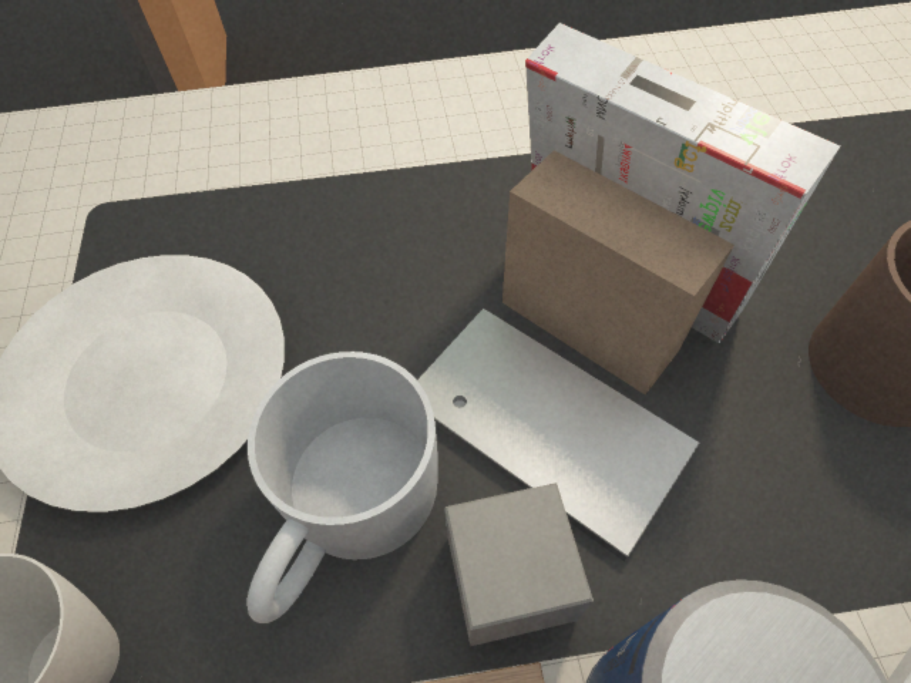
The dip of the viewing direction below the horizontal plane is 58 degrees.
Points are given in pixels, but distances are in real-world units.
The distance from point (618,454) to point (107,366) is 11.0 inches.
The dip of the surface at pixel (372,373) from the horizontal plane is 90 degrees.
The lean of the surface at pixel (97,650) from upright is 10 degrees.
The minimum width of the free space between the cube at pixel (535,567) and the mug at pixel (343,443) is 0.5 inches.
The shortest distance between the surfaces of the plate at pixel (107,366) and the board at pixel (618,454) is 2.5 inches.
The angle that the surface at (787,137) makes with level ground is 11 degrees.
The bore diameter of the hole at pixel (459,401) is 0.3 inches.
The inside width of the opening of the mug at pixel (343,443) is 2.9 inches.
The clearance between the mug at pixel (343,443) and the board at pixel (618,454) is 0.3 inches.
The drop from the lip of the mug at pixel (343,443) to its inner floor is 2.3 inches.
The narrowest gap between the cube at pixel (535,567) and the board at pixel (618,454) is 0.2 inches.
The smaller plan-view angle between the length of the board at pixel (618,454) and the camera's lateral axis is 38 degrees.
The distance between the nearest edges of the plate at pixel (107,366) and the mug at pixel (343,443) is 0.8 inches.
